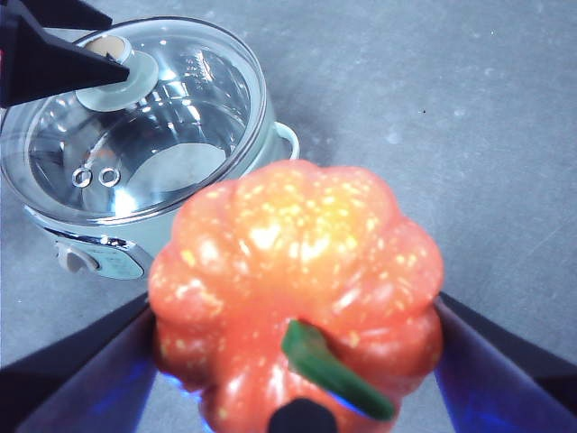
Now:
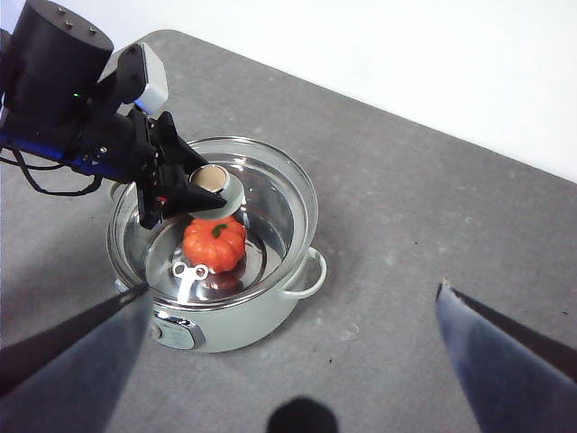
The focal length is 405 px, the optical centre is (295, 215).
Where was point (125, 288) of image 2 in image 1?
[34, 212]
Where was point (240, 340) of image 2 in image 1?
hidden
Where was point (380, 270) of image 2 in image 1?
[380, 151]
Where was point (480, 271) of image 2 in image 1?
[510, 130]
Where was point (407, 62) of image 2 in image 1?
out of view
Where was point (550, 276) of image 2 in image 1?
out of view
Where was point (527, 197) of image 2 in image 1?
[561, 32]
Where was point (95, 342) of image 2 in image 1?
on the gripper
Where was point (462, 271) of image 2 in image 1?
[486, 134]
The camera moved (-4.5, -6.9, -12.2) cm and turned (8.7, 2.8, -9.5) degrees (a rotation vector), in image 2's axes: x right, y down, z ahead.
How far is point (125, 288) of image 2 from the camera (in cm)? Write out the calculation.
Same point in image 1: (34, 212)
Lens distortion: small
Without the rotation = (34, 212) rotated by (-8.7, -2.8, 9.5) degrees = (4, 228)
Disparity in x = 4 - 125 = -121 px
Pixels from centre = 4 - 295 = -291 px
Depth = (focal length * move right - pixels from centre * move ahead) / disparity = (405 * (-4.5) - (-291) * (-12.2)) / (-121) = (-1822.5 - 3550.2) / (-121) = -5372.7 / (-121) = 44.4 cm
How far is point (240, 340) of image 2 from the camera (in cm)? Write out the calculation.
Same point in image 1: hidden, so can't triangulate
Depth by eye: about 48.5 cm
